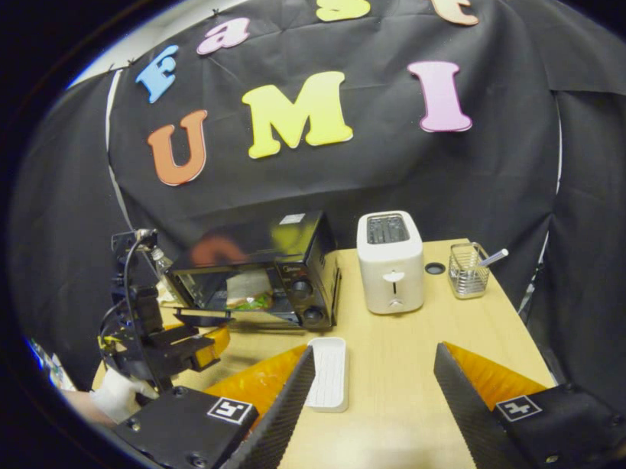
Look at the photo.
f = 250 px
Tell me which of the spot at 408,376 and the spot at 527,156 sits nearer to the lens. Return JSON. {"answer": "spot at 408,376"}
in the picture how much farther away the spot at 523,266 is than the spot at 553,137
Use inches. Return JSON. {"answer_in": 9.3}
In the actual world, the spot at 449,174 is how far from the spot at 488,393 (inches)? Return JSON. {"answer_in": 30.5}
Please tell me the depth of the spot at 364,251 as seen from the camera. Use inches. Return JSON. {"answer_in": 17.0}
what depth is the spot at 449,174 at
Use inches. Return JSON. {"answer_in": 26.6}
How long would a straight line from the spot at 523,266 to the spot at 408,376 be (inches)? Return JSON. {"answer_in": 32.0}
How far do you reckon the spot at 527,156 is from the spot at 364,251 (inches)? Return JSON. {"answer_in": 28.4}
